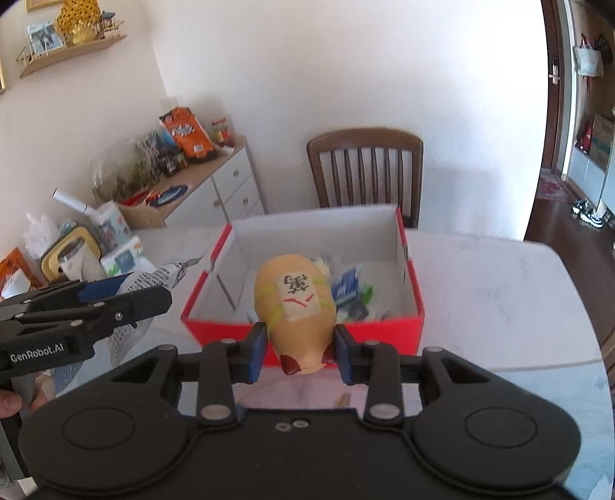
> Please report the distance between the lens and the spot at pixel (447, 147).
93.9cm
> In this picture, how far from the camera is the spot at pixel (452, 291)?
39.9cm
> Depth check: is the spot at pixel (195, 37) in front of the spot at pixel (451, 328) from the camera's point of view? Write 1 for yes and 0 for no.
0
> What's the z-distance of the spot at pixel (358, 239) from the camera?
45.7cm
